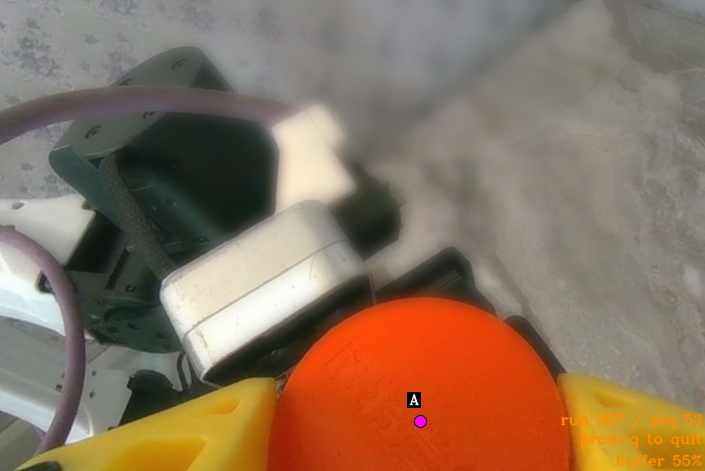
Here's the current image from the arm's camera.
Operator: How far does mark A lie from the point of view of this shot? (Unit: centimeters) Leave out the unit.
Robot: 8
